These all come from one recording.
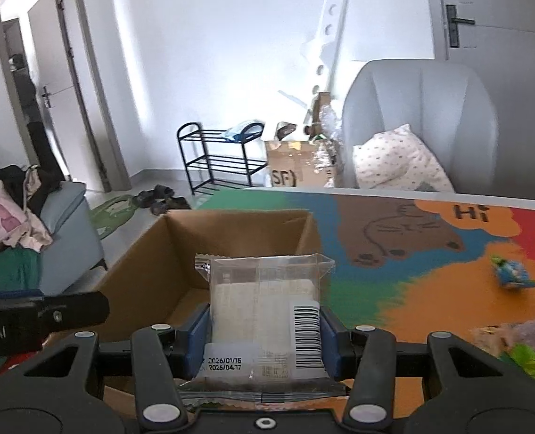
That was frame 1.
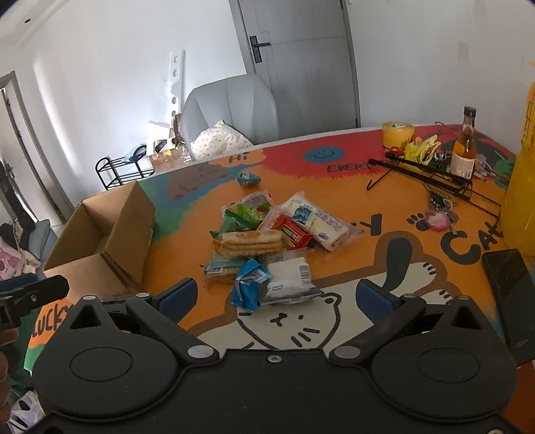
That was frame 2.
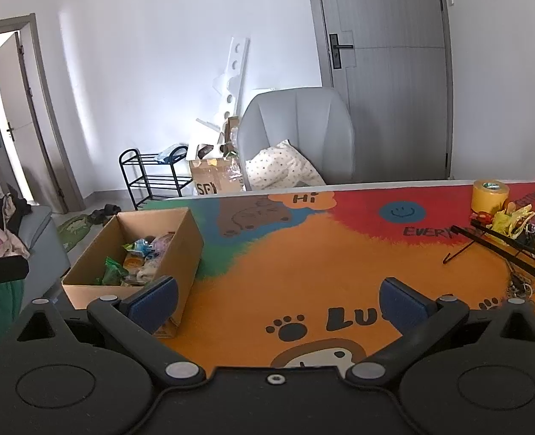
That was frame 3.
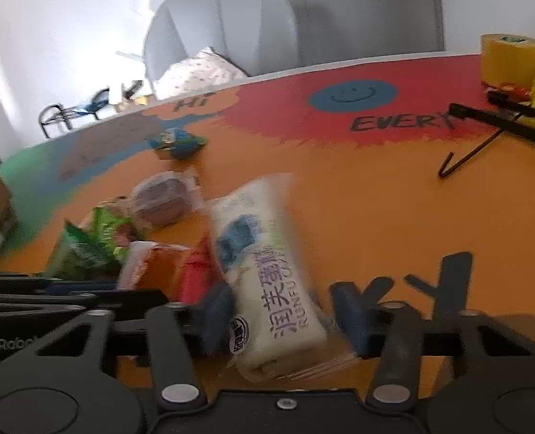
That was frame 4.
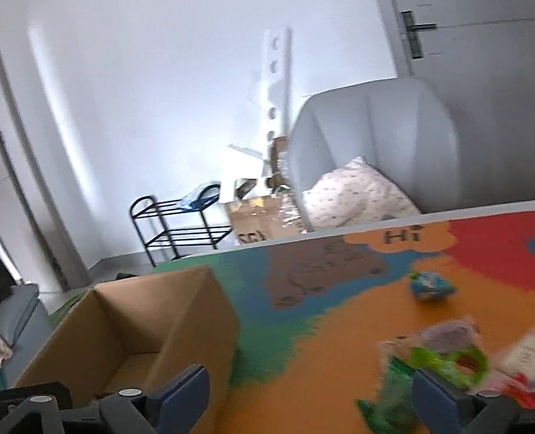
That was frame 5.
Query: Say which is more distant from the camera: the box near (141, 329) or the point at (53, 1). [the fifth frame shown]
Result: point at (53, 1)
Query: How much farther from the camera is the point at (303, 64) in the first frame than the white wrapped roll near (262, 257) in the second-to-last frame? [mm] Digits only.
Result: 1758
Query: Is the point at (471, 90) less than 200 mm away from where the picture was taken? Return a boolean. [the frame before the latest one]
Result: False
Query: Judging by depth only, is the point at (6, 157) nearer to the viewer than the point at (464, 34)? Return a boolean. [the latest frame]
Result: False
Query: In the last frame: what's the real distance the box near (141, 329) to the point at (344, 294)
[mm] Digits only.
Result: 236
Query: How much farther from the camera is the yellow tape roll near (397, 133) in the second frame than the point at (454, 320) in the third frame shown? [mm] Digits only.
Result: 420
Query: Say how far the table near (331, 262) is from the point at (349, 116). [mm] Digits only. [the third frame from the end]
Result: 784
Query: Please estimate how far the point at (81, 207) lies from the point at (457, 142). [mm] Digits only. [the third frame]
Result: 3250
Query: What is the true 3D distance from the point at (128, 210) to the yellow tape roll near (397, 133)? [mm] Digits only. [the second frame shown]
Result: 562
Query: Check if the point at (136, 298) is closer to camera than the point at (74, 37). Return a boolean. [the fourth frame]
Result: True
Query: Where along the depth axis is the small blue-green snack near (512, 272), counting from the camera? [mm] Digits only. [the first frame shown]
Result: 290
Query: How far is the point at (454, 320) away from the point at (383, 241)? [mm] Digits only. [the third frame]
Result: 466
